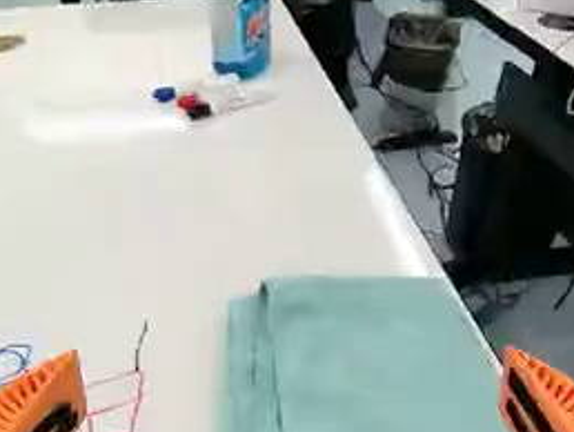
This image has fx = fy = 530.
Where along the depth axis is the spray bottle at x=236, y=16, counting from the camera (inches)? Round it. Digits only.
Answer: 28
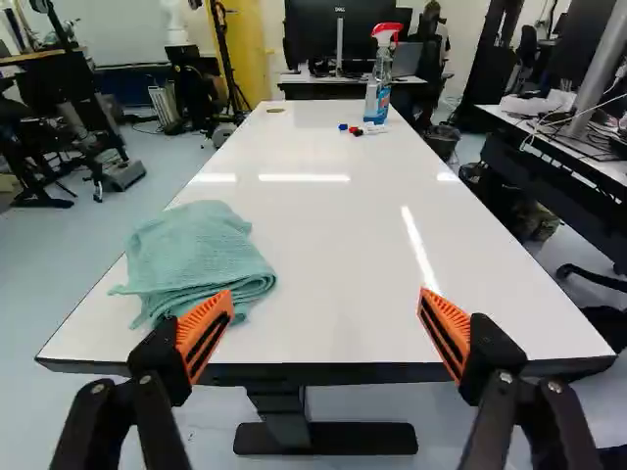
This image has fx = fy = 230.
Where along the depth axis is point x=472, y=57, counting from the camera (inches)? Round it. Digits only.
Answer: 147
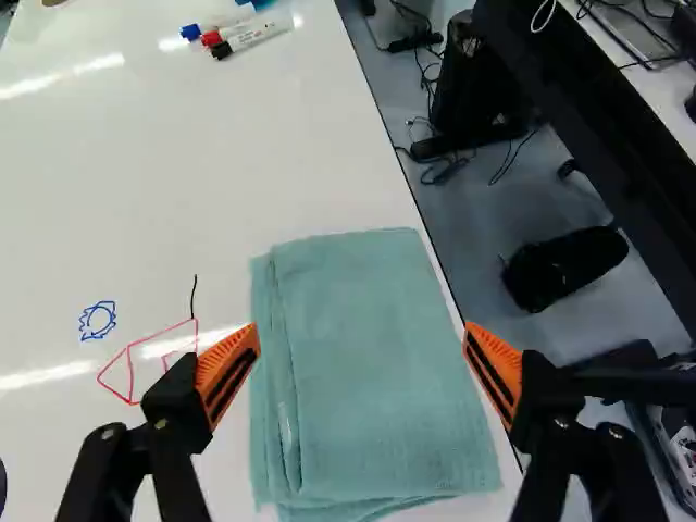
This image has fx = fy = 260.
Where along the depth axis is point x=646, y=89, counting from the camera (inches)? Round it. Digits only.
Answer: 14
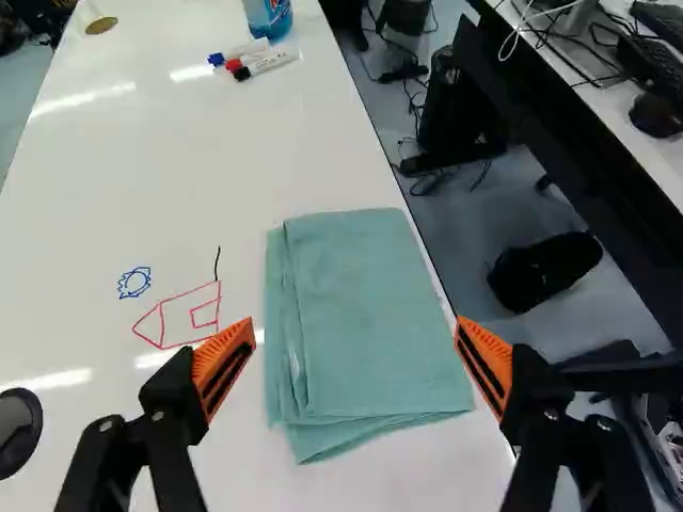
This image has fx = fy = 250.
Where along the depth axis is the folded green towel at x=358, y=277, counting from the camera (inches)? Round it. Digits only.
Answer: 12
